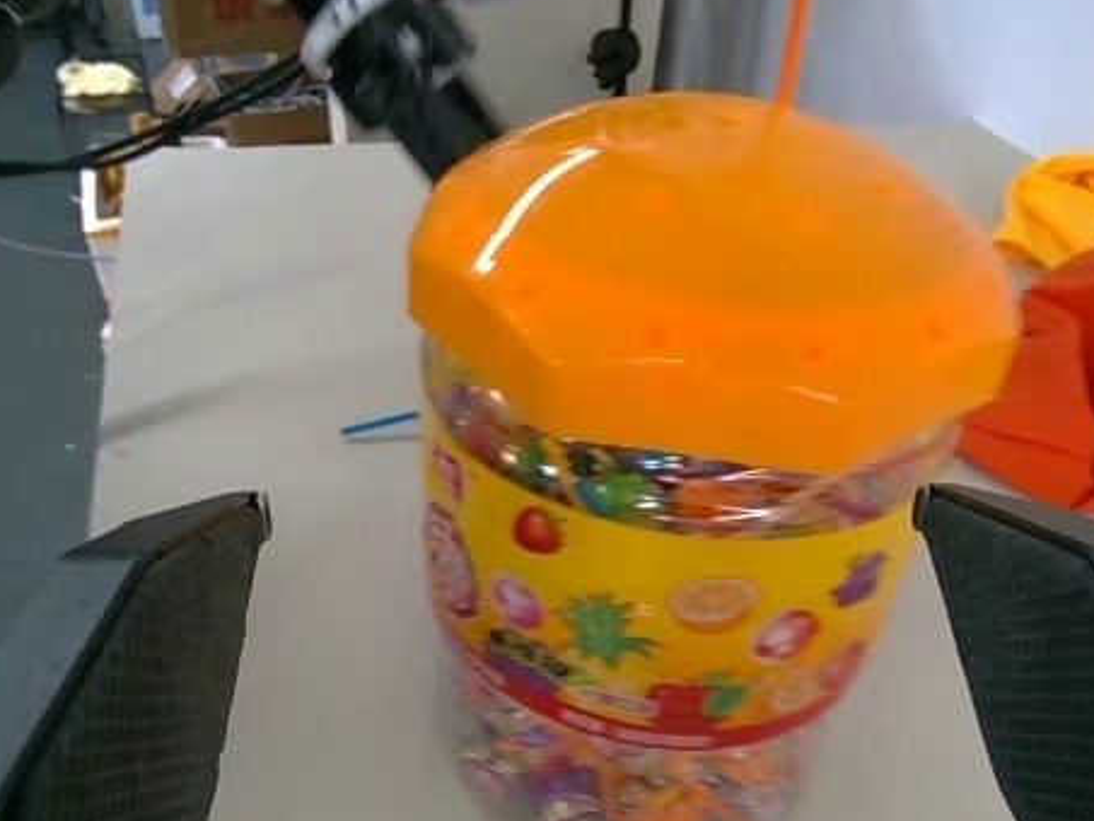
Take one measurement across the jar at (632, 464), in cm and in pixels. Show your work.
Physical span ≈ 23.3 cm
Edge pixels: (476, 793), (800, 113)
Span in pixels = √((800 - 476)² + (793 - 113)²) = 753 px
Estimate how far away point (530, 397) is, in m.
0.196
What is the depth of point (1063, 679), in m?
0.076
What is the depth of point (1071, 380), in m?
0.467
